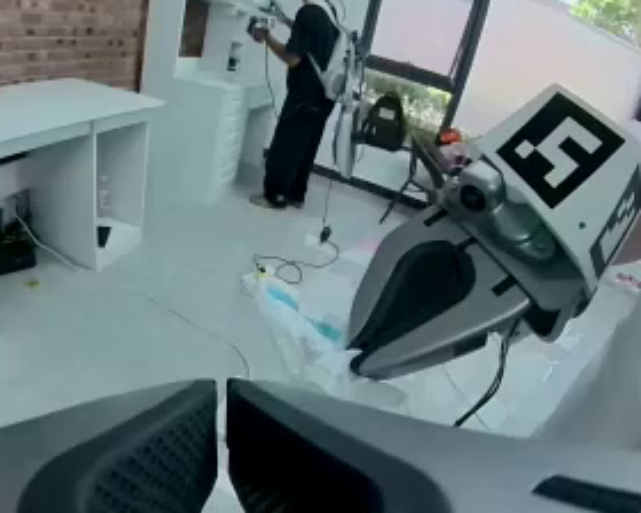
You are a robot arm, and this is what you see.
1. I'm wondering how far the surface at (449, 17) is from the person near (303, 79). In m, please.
about 1.92 meters
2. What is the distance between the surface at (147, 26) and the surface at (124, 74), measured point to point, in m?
about 0.35 meters
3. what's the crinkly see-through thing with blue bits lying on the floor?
a plastic bag
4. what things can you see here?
there's a person in dark clothes, white desks, a brick wall, windows, a black backpack, cables, a plastic bag and some grey gripper jaws.
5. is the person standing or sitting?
standing up
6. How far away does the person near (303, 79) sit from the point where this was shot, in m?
about 2.05 meters
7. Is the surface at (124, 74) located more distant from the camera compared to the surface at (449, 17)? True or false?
false
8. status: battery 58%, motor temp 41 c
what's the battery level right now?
the battery is at 58%.
